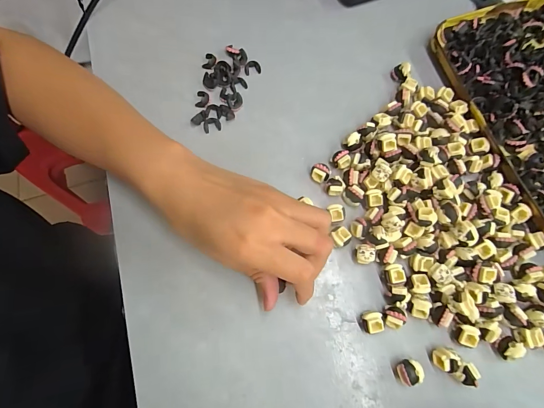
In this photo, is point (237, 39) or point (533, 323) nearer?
point (533, 323)

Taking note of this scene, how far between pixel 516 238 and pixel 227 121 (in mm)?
259

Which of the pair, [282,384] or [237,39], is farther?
[237,39]

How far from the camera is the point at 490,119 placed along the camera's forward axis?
27.5cm

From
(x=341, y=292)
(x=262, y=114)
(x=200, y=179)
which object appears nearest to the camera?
(x=200, y=179)

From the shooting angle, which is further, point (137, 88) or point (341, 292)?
point (137, 88)

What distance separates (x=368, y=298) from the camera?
24.3 cm

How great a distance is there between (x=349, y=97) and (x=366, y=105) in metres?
0.02

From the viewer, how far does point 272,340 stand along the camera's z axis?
0.768ft

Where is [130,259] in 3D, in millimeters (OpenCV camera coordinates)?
(-112, 44, 248)

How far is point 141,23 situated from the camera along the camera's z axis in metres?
0.32

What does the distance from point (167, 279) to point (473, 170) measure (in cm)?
26.9

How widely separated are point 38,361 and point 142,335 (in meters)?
0.08

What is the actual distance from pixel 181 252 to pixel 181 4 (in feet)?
0.86

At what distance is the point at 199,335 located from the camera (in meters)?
0.24

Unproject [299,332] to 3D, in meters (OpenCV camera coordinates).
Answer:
(0.021, 0.097, 0.236)

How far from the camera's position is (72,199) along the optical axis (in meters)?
0.81

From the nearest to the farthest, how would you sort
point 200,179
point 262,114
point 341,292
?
point 200,179
point 341,292
point 262,114

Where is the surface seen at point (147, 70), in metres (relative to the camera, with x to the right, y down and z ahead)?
(-0.125, -0.135, 0.316)

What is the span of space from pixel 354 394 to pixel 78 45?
41.2 centimetres

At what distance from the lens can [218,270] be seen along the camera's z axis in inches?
9.81

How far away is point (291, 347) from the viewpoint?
23.3 centimetres

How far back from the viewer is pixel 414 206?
0.818 ft
